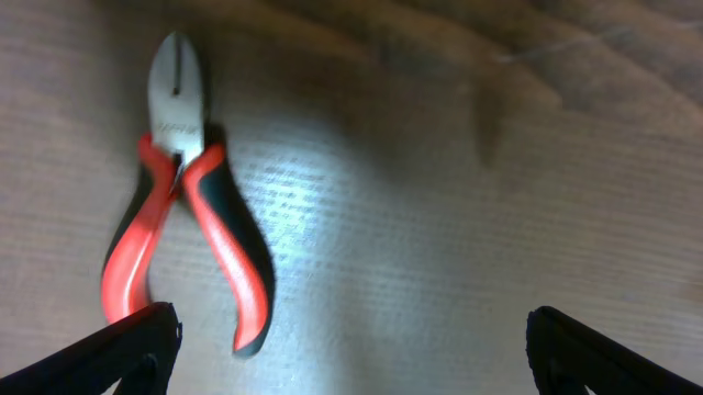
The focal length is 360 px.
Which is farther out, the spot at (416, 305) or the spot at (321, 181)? The spot at (416, 305)
